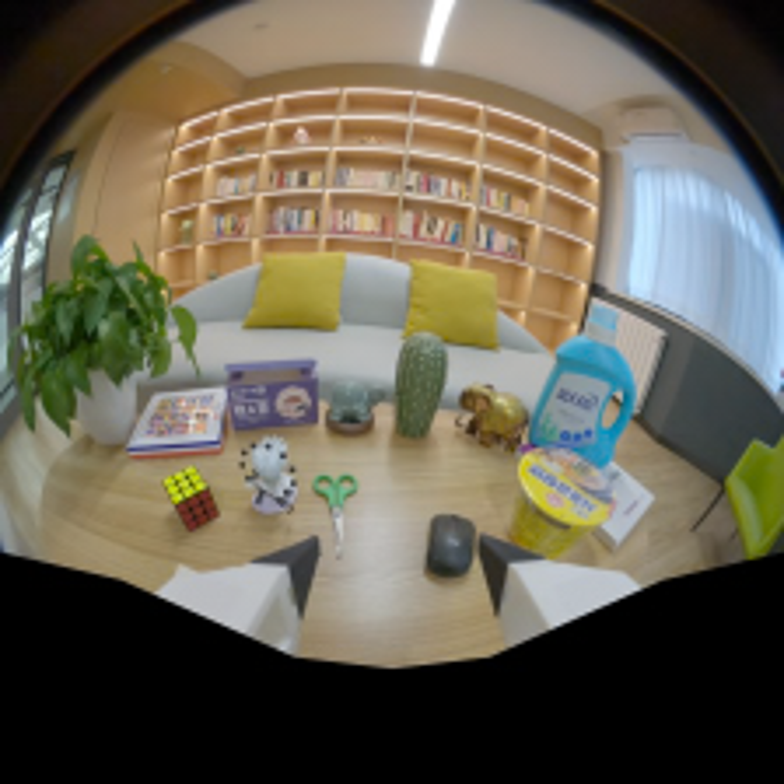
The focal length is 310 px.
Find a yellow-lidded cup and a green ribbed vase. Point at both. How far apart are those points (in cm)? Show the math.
Yellow-lidded cup: at (561, 495), depth ≈ 31.6 cm
Green ribbed vase: at (421, 383), depth ≈ 50.2 cm
Gap across the image ≈ 21.1 cm
Depth gap = 50.2 - 31.6 = 18.6 cm
Straight-line distance = √(gap across the image² + depth gap²) = √(21.1² + 18.6²) = 28.1 cm
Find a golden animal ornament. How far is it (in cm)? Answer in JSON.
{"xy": [491, 414], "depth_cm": 53.5}
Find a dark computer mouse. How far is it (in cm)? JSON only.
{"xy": [449, 544], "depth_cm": 33.0}
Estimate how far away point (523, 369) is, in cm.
116.7
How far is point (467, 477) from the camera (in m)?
0.485
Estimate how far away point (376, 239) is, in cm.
212.0
